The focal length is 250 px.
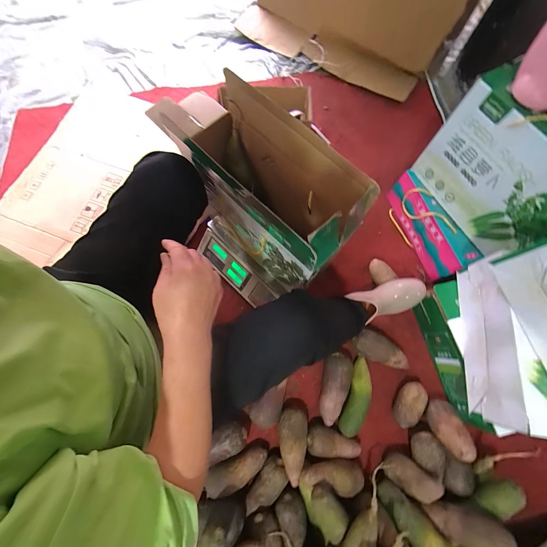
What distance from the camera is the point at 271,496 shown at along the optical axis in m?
0.58

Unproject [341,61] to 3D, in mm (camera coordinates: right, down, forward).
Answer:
(278, -876, 1014)

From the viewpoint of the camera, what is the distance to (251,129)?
0.49 meters

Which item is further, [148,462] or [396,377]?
[396,377]

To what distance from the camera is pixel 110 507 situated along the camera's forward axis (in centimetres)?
18.9

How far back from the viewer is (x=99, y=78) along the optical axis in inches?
42.33

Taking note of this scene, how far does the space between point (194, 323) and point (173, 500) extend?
0.16m

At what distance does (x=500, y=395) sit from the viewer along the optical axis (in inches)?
19.26

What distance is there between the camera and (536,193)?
508 mm

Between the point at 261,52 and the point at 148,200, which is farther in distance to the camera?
the point at 261,52

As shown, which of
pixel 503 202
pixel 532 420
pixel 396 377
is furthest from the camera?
pixel 396 377

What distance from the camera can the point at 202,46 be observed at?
1.26m

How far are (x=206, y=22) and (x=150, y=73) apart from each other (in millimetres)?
397

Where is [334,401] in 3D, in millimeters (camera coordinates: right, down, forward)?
(159, 336, 644)

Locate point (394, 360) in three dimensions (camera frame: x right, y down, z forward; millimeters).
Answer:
(327, 235, 666)

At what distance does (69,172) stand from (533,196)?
1.38 m

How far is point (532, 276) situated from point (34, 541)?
2.209ft

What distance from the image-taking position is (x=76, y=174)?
908mm

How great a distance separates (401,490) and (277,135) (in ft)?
2.70

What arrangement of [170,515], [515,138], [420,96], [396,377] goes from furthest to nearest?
1. [420,96]
2. [396,377]
3. [515,138]
4. [170,515]

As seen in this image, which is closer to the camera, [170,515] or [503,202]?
[170,515]

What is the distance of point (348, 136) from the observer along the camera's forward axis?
1067 mm

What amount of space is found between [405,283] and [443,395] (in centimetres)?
33.6
